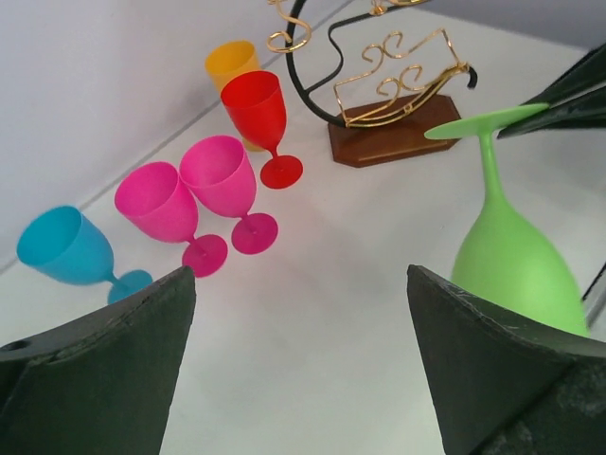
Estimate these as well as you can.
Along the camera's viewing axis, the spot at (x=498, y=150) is 56 cm out.
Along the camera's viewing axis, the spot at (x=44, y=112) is 58 cm out.
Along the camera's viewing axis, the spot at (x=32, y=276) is 62 cm out.
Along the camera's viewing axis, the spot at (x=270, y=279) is 52 cm out.
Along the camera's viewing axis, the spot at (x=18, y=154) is 59 cm out.
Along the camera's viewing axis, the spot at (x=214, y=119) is 75 cm out.
